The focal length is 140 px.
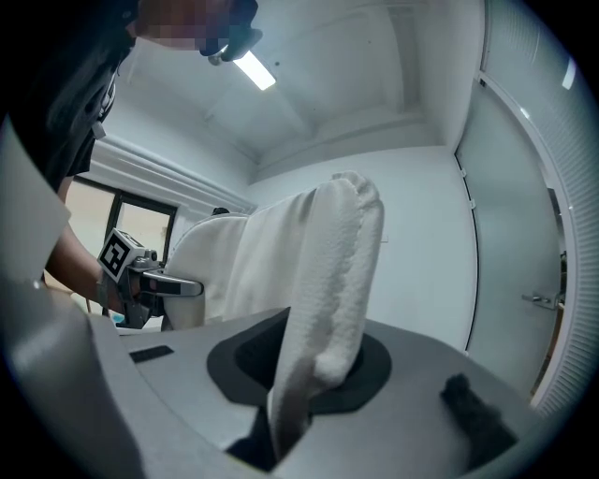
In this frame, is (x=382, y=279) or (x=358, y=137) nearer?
(x=382, y=279)

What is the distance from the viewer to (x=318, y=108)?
178.3cm

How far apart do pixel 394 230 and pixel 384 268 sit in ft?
1.26

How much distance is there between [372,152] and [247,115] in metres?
2.05

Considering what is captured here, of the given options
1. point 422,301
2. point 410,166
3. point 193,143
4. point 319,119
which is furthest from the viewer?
point 319,119

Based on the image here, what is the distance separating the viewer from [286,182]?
2147 mm

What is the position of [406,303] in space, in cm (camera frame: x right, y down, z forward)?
(98.5, 60.4, 105.9)

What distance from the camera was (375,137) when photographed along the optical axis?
1.64 meters

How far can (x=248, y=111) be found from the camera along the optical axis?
5.781 ft

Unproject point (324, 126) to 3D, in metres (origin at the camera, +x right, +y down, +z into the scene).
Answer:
(0.415, -1.937, 2.054)

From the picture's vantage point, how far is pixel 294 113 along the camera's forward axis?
1.70 metres

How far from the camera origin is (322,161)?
192.7 cm

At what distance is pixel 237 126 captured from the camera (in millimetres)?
2020

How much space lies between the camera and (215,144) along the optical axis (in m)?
2.00

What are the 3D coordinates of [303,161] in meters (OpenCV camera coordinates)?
(0.055, -1.259, 2.134)

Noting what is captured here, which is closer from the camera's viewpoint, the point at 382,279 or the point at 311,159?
the point at 382,279

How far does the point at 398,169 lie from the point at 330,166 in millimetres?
850

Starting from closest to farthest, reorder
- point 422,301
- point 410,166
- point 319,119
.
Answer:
point 422,301
point 410,166
point 319,119

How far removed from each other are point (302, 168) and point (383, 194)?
4.049 ft

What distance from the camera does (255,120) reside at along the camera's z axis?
76.26 inches

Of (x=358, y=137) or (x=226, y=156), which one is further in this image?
(x=226, y=156)

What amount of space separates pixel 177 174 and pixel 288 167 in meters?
1.70

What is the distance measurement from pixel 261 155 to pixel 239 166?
613mm
